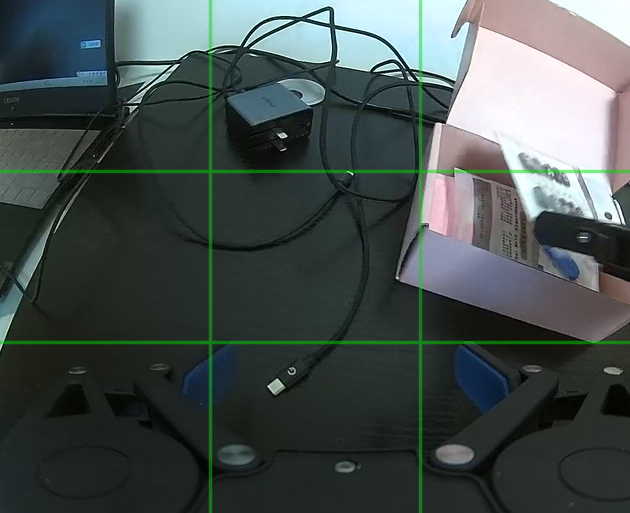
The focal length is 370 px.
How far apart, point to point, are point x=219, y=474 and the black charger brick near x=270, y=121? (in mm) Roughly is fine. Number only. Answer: 272
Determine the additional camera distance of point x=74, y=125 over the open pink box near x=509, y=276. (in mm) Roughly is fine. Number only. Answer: 129
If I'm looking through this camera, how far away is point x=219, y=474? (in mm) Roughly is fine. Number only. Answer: 55
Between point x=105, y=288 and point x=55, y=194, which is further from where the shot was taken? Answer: point x=55, y=194
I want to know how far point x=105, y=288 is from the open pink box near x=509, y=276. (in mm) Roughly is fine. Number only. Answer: 255
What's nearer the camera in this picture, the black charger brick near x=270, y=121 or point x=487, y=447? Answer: point x=487, y=447
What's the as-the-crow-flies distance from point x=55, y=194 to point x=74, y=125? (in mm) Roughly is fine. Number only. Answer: 113
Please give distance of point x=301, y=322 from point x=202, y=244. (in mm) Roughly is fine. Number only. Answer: 87
